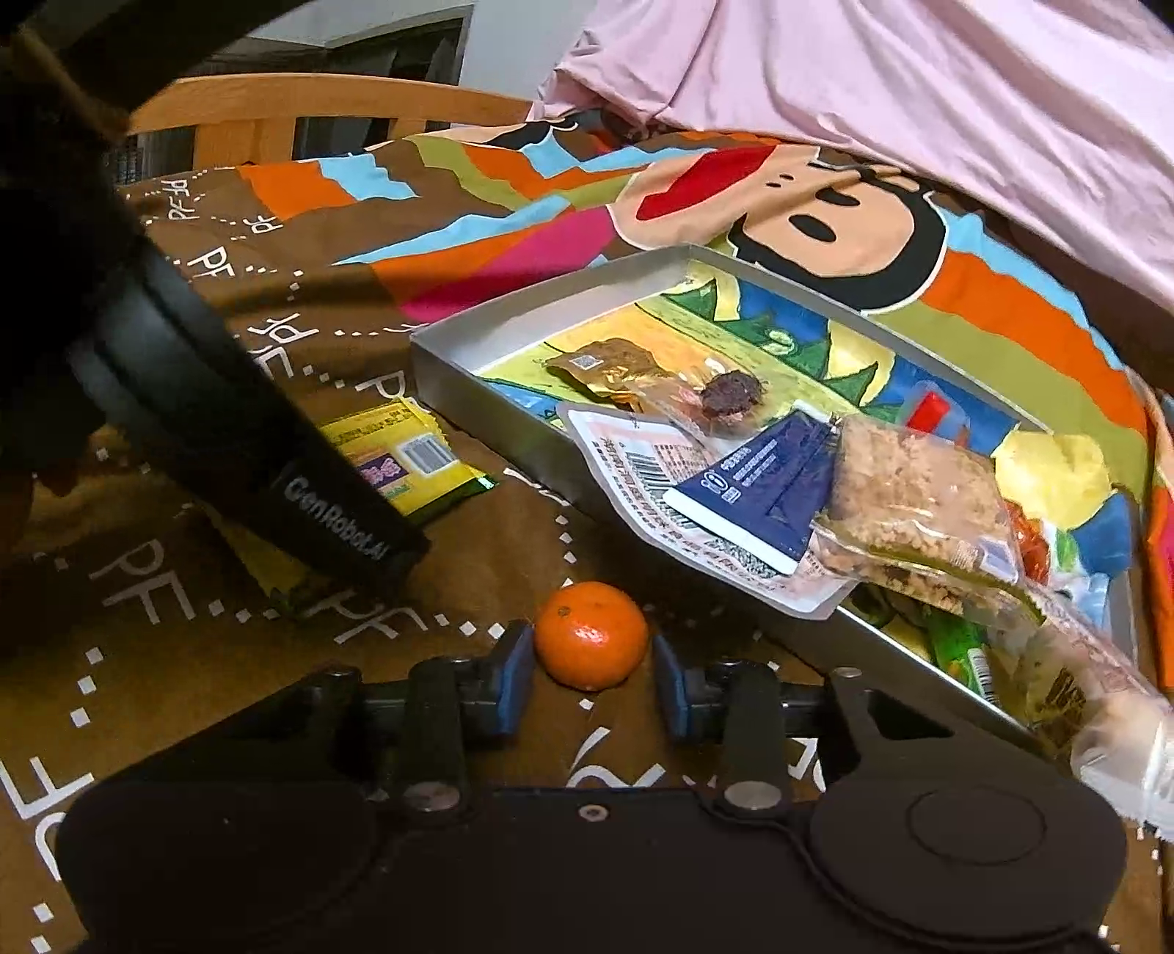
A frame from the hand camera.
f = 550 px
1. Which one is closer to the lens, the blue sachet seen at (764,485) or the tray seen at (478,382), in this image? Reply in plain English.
Checking the blue sachet seen at (764,485) against the tray seen at (478,382), the one with less depth is the blue sachet.
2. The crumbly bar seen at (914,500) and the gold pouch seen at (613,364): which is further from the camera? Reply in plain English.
Of the crumbly bar seen at (914,500) and the gold pouch seen at (613,364), the one sitting further away is the gold pouch.
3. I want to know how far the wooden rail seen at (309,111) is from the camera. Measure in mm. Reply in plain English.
The depth of the wooden rail seen at (309,111) is 439 mm.
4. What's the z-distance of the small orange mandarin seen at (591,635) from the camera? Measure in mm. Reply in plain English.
The distance from the camera to the small orange mandarin seen at (591,635) is 133 mm.
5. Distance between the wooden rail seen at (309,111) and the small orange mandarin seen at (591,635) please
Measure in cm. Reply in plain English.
The direct distance between the wooden rail seen at (309,111) and the small orange mandarin seen at (591,635) works out to 65.6 cm.
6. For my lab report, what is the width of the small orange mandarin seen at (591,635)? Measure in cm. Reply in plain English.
A gripper closing on the small orange mandarin seen at (591,635) needs an opening of about 2.9 cm.
